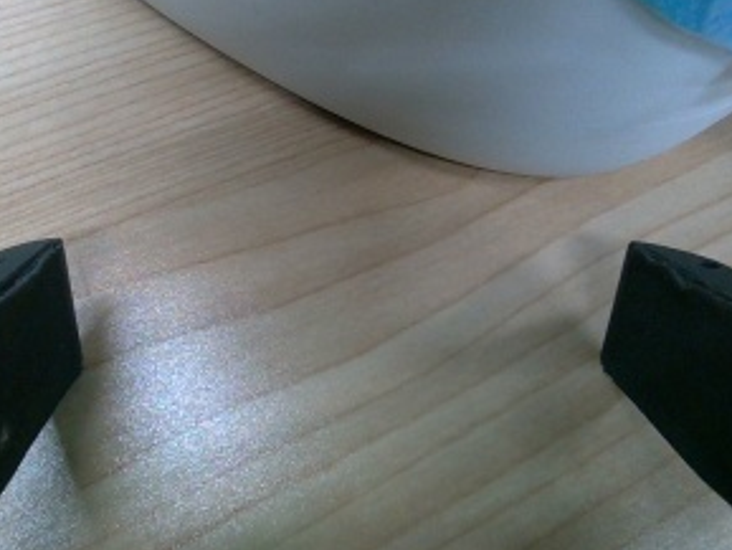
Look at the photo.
What depth would a depth sensor at the camera report for point <715, 229>? Answer: That's 4.6 inches.
Which is the more distant of point <485, 160> and point <16, 330>? Answer: I'd go with point <485, 160>.
Please report the distance between the lens and point <181, 214>. Answer: 4.1 inches.
I'm wondering how far point <485, 160> is from point <16, 330>. Answer: That's roughly 3.3 inches.
